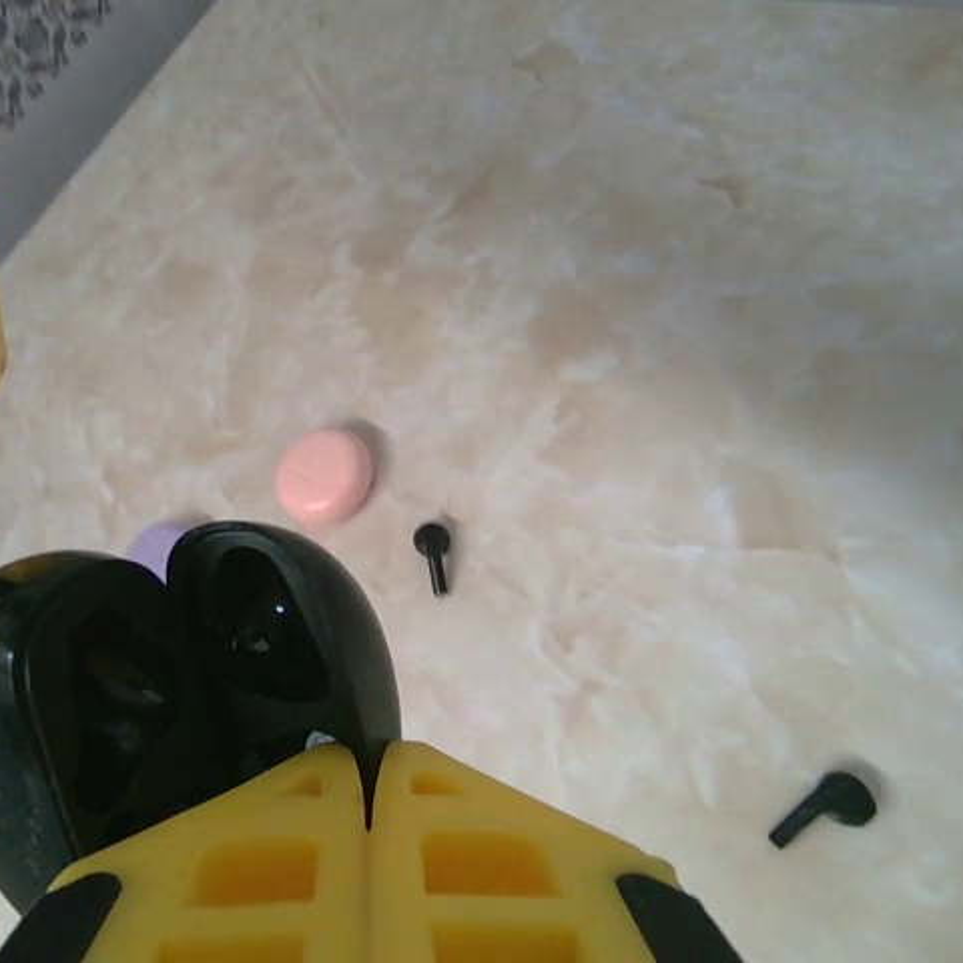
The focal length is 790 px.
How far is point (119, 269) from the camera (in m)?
0.561
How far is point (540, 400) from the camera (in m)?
0.355
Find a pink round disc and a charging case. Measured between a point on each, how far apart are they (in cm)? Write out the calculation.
Pink round disc: pixel (324, 470), depth: about 37.0 cm
Charging case: pixel (101, 697), depth: about 8.7 cm
Offset across the image: about 3.3 cm
Depth offset = 37.0 - 8.7 = 28.3 cm
Straight-line distance = sqrt(offset across the image^2 + depth offset^2) = sqrt(3.3^2 + 28.3^2) = 28.5 cm
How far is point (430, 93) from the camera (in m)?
0.485
